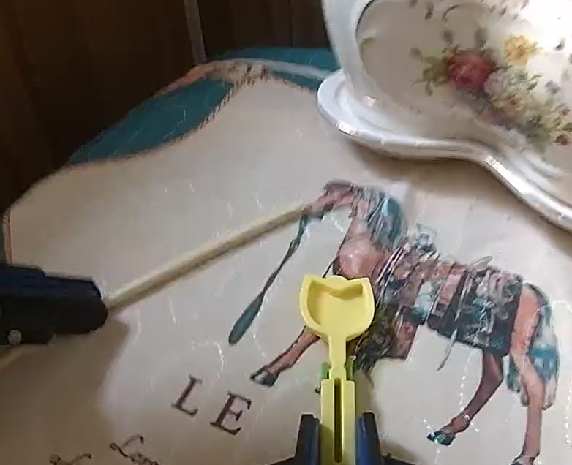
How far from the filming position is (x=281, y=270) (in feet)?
0.57

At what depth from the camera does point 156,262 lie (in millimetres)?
184

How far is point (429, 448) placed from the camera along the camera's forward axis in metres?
0.12

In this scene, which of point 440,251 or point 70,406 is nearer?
point 70,406

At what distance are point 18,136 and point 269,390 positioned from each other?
378 mm

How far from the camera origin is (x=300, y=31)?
1.595 ft

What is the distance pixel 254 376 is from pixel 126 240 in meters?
0.09

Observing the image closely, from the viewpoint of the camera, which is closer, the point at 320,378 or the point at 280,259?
the point at 320,378

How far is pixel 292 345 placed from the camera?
148mm

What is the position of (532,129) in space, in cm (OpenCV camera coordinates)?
(9.2, -4.3, 15.1)

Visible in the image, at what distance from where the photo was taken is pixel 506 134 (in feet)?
0.55

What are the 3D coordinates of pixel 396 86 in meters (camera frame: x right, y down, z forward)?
(0.045, -0.063, 0.181)

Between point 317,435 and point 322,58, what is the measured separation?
267mm

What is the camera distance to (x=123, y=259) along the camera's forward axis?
0.19m

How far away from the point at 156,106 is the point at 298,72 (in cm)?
9.5

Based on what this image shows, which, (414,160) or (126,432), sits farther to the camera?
(414,160)

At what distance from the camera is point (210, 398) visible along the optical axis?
0.14 metres
